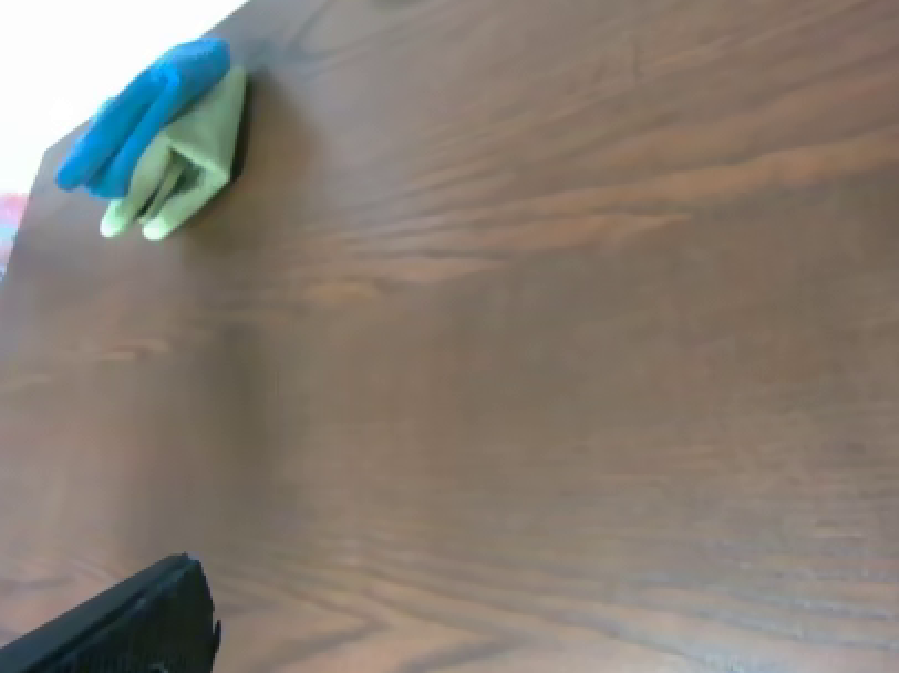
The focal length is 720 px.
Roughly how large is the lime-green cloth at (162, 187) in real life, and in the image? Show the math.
Real size ≈ 15.6 cm
Opposite edges: (114, 236), (243, 107)
Size in the image = sqrt((243 - 114)^2 + (236 - 107)^2) = 182 px
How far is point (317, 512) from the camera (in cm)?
40.2
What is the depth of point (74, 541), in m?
0.578
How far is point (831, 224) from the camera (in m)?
0.269
